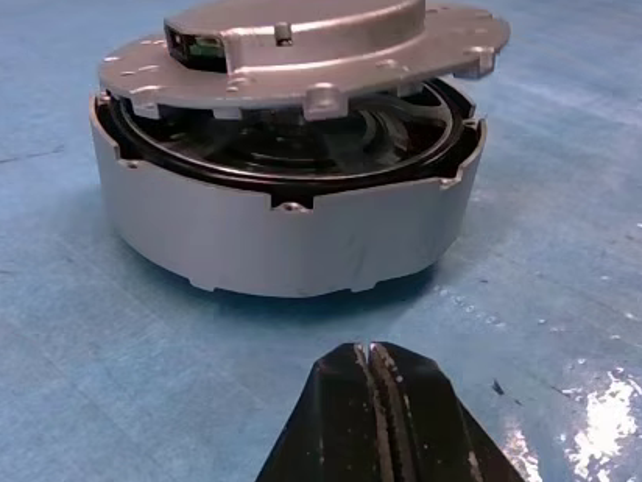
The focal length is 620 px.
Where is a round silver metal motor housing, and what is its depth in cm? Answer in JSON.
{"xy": [287, 152], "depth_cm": 12.5}
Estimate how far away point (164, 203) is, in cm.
12.6
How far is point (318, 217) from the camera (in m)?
0.123
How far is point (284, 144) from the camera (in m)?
0.127
